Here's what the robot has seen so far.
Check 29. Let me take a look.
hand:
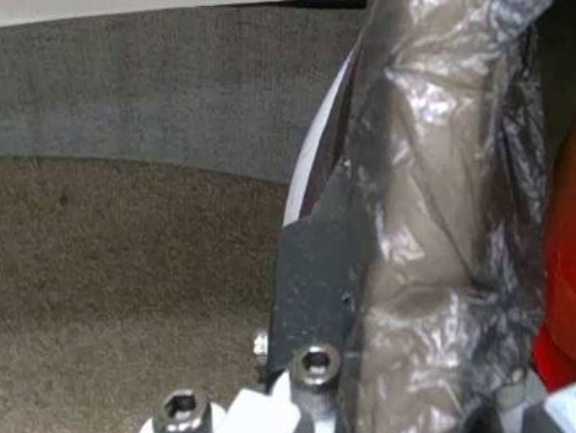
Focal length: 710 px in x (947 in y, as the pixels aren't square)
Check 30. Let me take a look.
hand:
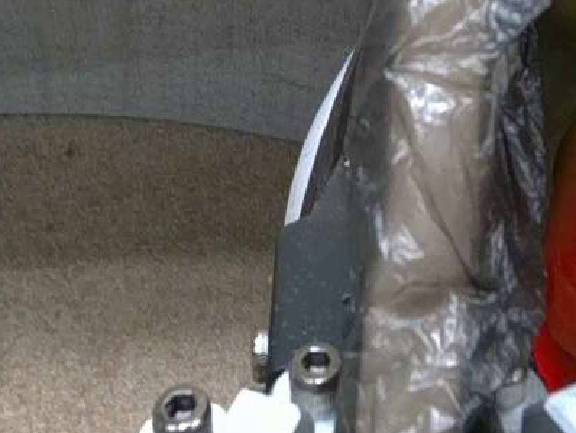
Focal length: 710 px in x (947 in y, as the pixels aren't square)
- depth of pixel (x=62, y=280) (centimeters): 56.7
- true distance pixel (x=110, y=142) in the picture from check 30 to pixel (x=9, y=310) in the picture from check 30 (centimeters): 13.5
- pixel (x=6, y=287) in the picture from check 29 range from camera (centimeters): 53.8
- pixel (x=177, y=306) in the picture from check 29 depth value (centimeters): 54.6
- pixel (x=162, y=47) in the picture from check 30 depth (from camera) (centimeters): 58.4
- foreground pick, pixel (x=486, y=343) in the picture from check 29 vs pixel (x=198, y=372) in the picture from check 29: pixel (x=486, y=343) in the picture from check 29
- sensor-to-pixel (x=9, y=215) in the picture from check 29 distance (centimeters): 56.0
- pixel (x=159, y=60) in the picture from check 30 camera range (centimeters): 59.2
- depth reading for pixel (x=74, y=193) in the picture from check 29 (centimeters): 57.2
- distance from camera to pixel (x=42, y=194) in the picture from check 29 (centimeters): 56.9
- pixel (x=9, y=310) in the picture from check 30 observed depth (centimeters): 55.2
